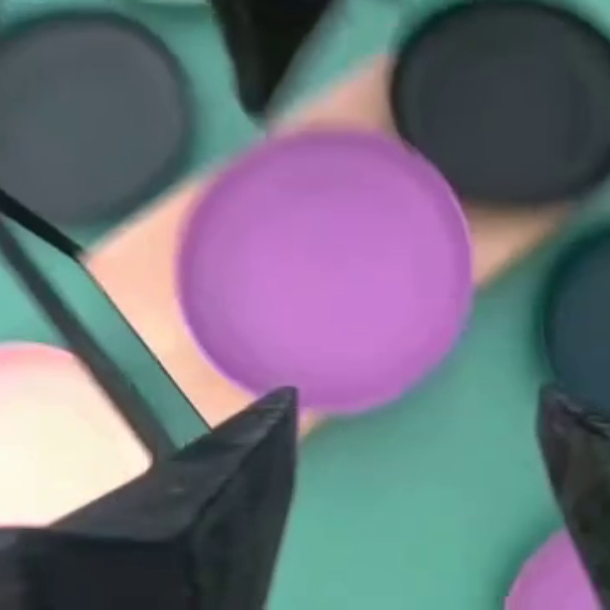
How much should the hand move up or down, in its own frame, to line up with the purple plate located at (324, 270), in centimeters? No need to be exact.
5 cm down
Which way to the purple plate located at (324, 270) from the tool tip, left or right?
left
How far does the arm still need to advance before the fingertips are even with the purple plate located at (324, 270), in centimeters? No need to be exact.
about 28 cm
